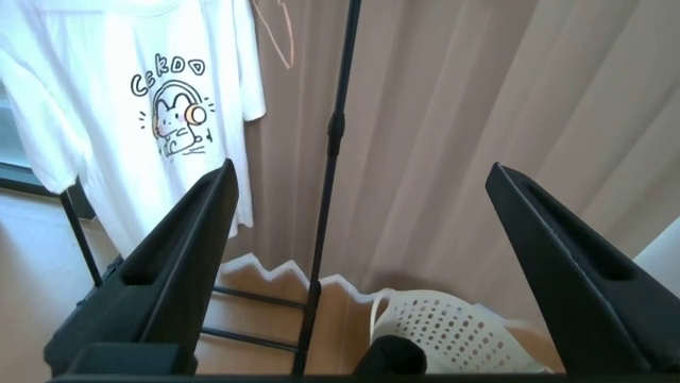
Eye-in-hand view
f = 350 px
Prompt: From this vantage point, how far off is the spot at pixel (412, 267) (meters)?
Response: 1.219 m from the camera.

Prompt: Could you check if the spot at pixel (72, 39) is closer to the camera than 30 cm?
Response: no

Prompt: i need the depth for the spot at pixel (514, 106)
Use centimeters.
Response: About 80.3 cm from the camera.

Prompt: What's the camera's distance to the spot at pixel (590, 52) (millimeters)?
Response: It's roughly 712 mm from the lens.

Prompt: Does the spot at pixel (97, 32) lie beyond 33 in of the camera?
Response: no

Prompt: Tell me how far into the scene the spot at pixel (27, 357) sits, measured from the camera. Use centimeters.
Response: That's 99.9 cm.

